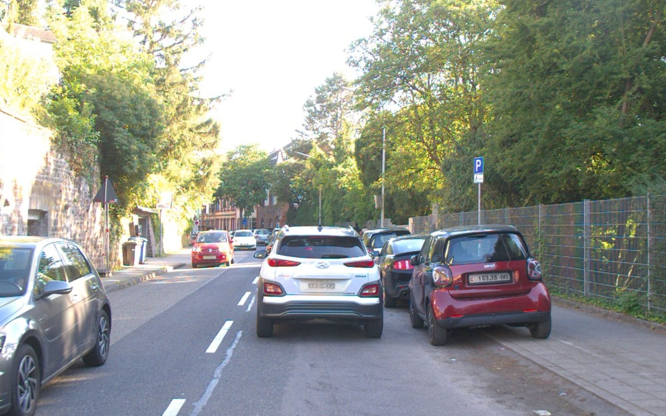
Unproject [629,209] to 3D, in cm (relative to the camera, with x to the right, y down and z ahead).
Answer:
(484, 2, 1250)

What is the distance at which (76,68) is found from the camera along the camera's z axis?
2599 cm

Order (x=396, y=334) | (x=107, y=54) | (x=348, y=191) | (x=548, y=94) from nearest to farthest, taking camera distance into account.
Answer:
(x=396, y=334) < (x=548, y=94) < (x=107, y=54) < (x=348, y=191)

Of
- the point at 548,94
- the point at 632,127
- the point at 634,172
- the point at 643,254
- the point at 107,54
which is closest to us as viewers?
the point at 643,254

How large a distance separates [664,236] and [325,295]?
530cm

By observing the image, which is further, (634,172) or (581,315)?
(634,172)

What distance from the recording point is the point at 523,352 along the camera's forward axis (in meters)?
9.31

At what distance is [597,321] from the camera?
11971 millimetres

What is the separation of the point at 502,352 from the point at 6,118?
11.4 meters

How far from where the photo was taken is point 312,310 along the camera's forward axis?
32.4 ft

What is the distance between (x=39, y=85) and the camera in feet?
62.5

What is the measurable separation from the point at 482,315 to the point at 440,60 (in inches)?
819

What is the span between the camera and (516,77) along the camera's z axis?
17.4m

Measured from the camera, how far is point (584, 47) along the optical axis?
590 inches

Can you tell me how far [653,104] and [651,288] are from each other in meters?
6.04

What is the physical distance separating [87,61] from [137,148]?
3.65 m

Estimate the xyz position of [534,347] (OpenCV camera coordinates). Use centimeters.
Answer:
(254, 168, 955)

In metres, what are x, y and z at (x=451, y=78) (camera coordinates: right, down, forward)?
(4.57, -4.78, 29.29)

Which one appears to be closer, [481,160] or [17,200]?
[17,200]

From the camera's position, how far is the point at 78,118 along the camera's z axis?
70.1ft

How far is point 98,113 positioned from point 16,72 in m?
6.62

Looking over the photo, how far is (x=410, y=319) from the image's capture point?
13252 millimetres

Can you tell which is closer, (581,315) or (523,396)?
(523,396)
